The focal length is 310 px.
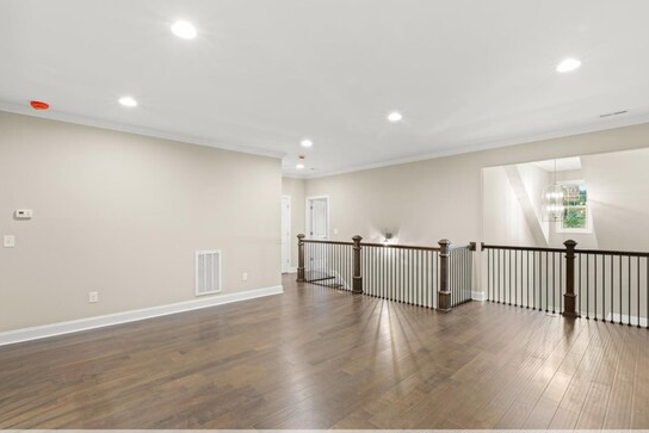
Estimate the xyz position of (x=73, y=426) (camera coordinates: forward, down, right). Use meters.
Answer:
(2.15, 1.43, -1.70)

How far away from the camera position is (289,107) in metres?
3.84

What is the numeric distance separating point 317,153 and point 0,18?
456cm

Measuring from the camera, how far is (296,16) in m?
2.14

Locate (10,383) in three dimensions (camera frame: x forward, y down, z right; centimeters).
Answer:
(275, 144, -270)

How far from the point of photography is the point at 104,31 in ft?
7.70

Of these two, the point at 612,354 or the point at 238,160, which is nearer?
the point at 612,354

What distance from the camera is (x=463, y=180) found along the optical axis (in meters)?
5.75

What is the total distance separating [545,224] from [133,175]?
9529 millimetres

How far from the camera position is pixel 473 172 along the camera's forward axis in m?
5.62

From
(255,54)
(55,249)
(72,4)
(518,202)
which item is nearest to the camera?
(72,4)

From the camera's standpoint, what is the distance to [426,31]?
2281 mm

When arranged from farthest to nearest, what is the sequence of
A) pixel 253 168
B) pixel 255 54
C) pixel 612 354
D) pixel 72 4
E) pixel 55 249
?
pixel 253 168, pixel 55 249, pixel 612 354, pixel 255 54, pixel 72 4

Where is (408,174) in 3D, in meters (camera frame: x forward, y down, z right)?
(6.71, -0.88, 1.81)

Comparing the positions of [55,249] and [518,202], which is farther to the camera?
[518,202]

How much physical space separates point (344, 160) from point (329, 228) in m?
2.26

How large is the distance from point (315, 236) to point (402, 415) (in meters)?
7.19

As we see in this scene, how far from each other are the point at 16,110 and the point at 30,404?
10.7ft

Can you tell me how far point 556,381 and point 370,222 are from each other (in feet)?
17.0

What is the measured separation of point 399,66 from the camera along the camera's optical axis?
9.16 feet

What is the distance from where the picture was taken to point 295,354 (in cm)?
325

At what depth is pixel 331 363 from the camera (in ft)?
9.96

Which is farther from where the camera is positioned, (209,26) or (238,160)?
(238,160)
